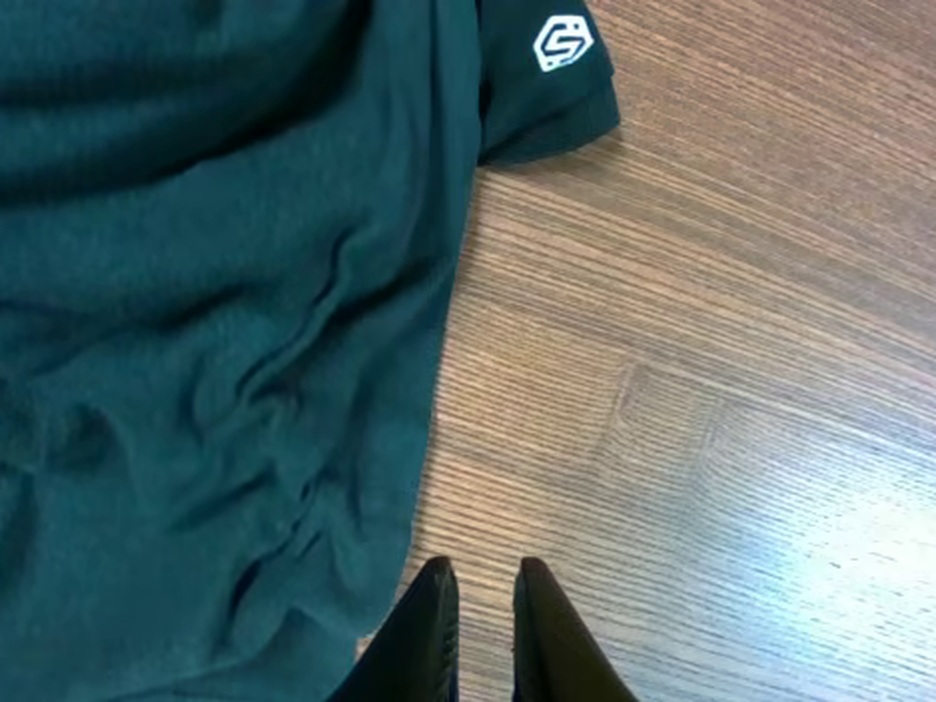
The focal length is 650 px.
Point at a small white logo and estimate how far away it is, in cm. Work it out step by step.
Location: (563, 40)
Edge pixels: (535, 48), (588, 31)
Span in pixels = √((588 − 535)² + (48 − 31)²) = 56 px
True span ≈ 1.7 cm
Depth = focal length × true span / span in pixels = 650 × 1.7 / 56 = 19.7 cm
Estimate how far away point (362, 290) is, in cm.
17.2
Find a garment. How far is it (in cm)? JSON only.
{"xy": [164, 172], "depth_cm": 14.4}
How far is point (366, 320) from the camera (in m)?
0.180
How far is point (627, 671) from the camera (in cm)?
22.5
